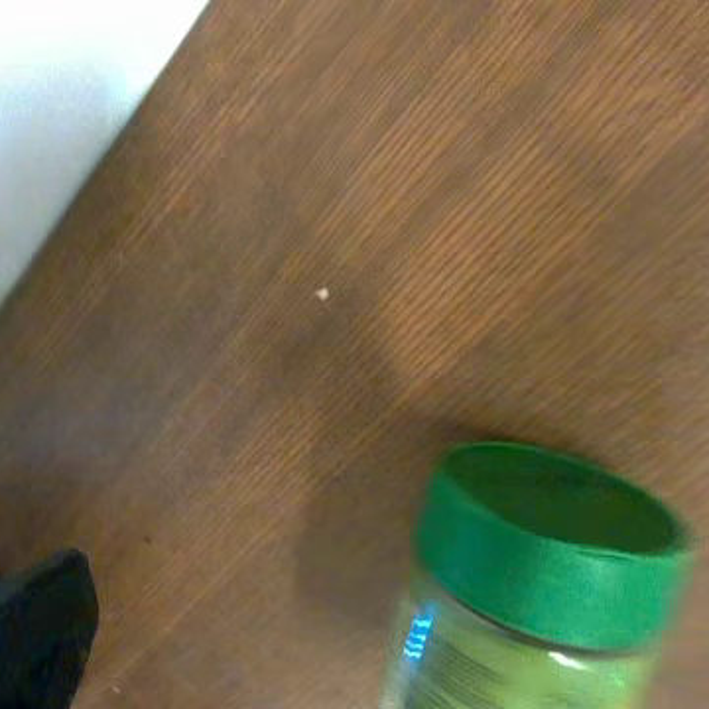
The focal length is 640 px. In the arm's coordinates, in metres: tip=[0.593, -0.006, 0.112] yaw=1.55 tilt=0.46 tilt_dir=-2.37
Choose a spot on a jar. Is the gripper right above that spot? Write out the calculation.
Jar: pixel (554, 542)
Spot straight below the gripper: (525, 427)
Gap right in the picture ≈ 0.014 m
Gap up in the picture ≈ -0.017 m
Picture right, in the arm's axes = (cos(yaw), sin(yaw)) = (cos(1.55), sin(1.55)) = (0.021, 1.000)
Picture up, in the arm's axes = (-sin(yaw), cos(yaw)) = (-1.000, 0.021)
Move = gap right × picture right + gap up × picture up = 0.014 × (0.021, 1.000) + (-0.017) × (-1.000, 0.021) = (0.017, 0.014) m
Target = tip + move = (0.593, -0.006) + (0.017, 0.014) = (0.610, 0.008) m
Length of the move = √(0.017² + 0.014²) = 0.022 m
Lined up (within 0.02 m)? 0.022 ≥ 0.02, so no
